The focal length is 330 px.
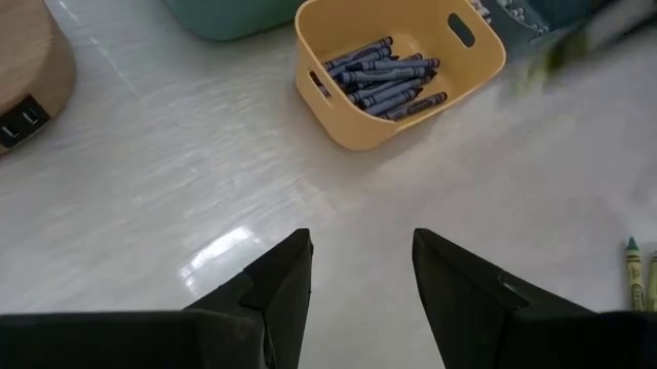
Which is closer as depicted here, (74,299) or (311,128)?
(74,299)

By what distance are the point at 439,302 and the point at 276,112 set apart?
0.21 metres

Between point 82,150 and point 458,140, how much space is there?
28.8cm

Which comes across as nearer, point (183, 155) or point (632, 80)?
point (183, 155)

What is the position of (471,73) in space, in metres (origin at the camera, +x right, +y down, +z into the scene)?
(0.122, -0.099, 0.286)

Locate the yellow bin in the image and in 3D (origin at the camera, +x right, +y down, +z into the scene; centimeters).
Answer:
[400,72], at (5.9, -9.9, 28.2)

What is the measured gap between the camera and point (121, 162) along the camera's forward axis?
0.695 ft

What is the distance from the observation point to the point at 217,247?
21.1cm

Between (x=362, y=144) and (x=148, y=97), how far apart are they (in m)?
0.16

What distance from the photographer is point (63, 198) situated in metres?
0.19

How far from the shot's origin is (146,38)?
0.816ft

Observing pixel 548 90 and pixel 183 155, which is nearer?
pixel 183 155

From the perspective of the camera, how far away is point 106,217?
198 mm

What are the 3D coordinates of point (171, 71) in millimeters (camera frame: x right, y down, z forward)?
(-118, -87, 245)

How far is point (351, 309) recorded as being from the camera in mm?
221

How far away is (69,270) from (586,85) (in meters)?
0.52

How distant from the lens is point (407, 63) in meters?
0.29

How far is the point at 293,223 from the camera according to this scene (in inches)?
9.09
